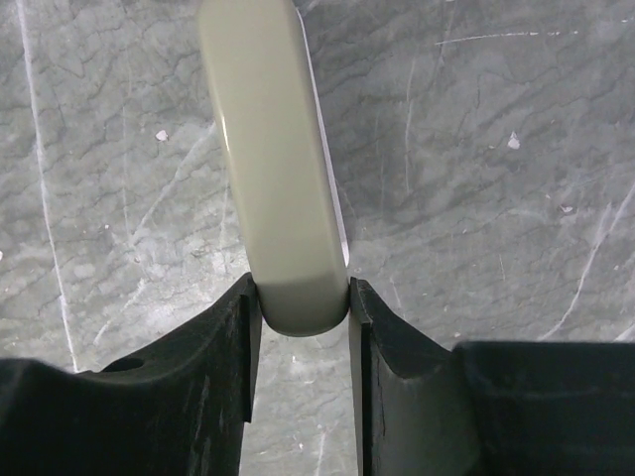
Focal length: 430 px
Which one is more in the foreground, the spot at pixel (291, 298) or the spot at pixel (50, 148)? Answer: the spot at pixel (291, 298)
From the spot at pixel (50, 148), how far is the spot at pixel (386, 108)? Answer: about 13.3 centimetres
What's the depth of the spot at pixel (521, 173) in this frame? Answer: about 16.6 centimetres
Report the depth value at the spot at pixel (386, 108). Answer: about 15.9 centimetres
